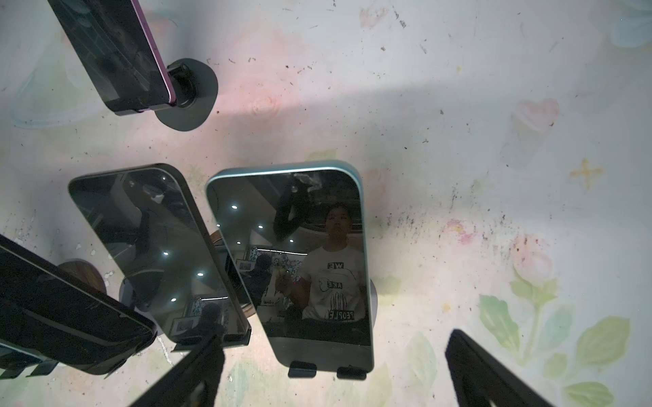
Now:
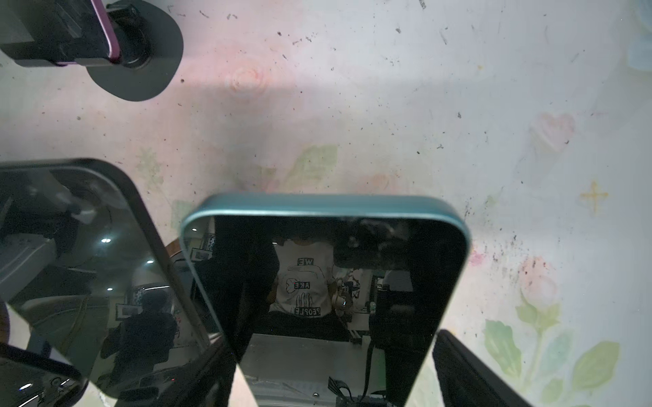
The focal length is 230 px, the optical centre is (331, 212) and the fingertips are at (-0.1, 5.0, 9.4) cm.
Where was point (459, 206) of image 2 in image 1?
[446, 191]
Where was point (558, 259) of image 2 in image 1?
[551, 236]
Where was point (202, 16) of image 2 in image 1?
[230, 62]
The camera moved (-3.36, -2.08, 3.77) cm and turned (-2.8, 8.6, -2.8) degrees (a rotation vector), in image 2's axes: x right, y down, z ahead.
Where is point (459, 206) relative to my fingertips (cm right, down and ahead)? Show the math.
Match in image 1: (446, 191)
Lens distortion: small
Without the rotation = (446, 191) rotated by (2.8, -8.6, 2.8) degrees = (407, 186)
Disparity in x = 407 - 459 = -52 px
Pixels from centre = 407 - 331 = 76 px
Depth = (focal length * move right - pixels from centre * move ahead) / disparity = (230 * (-3.36) - 76 * 3.77) / (-52) = (-772.8 - 286.52) / (-52) = -1059.32 / (-52) = 20.4 cm
Right of the camera = (x - centre x) * depth / focal length = (459 - 331) * 20.4 / 230 = 11.4 cm
Down from the camera = (y - centre y) * depth / focal length = (206 - 212) * 20.4 / 230 = -0.5 cm
From the fingertips = (right, down, depth) - fingertips = (11.4, -0.5, 20.4) - (-0.1, 5.0, 9.4) = (11.5, -5.5, 11.0) cm
Between the fingers? no
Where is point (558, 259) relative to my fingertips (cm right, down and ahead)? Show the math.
Match in image 1: (551, 236)
Lens distortion: small
Without the rotation = (551, 236) rotated by (2.8, -8.6, 2.8) degrees = (491, 231)
Disparity in x = 491 - 558 = -67 px
Pixels from centre = 491 - 331 = 160 px
Depth = (focal length * move right - pixels from centre * move ahead) / disparity = (230 * (-3.36) - 160 * 3.77) / (-67) = (-772.8 - 603.2) / (-67) = -1376 / (-67) = 20.5 cm
Right of the camera ~ 20.3 cm
Down from the camera ~ 3.9 cm
From the fingertips = (right, down, depth) - fingertips = (20.3, 3.9, 20.5) - (-0.1, 5.0, 9.4) = (20.4, -1.1, 11.1) cm
Between the fingers? no
